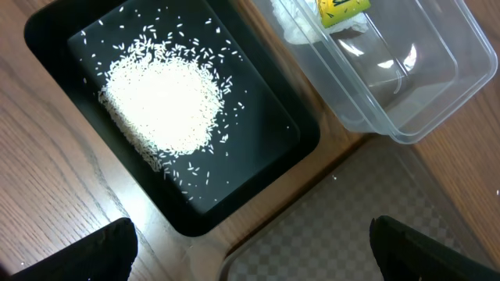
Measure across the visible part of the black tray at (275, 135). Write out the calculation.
Real size ≈ 20.4 cm
Edge pixels: (102, 138), (245, 26)
Apparent size = √((245 - 102)² + (138 - 26)²) = 182 px
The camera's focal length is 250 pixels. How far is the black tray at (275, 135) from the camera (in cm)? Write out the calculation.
Depth = focal length × real size / apparent size = 250 × 20.4 / 182 = 28.0 cm
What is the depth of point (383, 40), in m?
0.319
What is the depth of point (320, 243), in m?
0.315
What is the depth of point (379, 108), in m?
0.224
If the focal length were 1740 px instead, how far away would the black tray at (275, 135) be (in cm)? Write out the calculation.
Depth = focal length × real size / apparent size = 1740 × 20.4 / 182 = 195.0 cm
